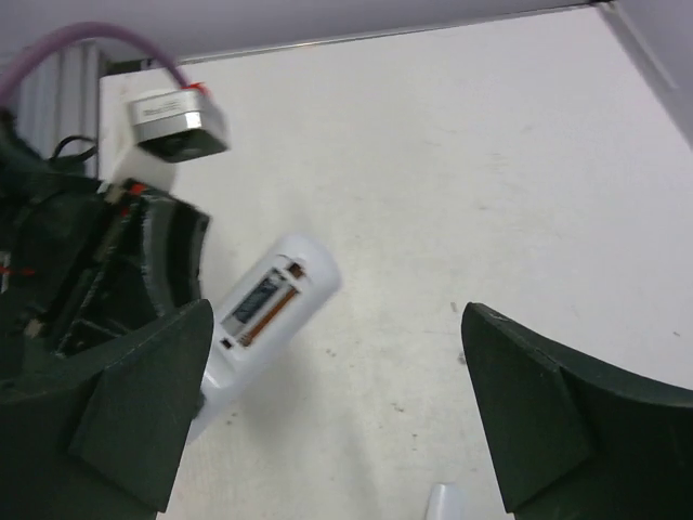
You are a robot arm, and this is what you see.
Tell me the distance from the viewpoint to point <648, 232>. 18.3 inches, roughly.
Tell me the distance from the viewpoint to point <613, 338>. 16.3 inches, roughly.
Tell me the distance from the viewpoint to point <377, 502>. 13.9 inches, roughly.
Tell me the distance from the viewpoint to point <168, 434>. 4.5 inches, roughly.
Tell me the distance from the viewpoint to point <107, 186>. 8.8 inches, roughly.
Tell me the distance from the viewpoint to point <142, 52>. 23.0 inches, roughly.
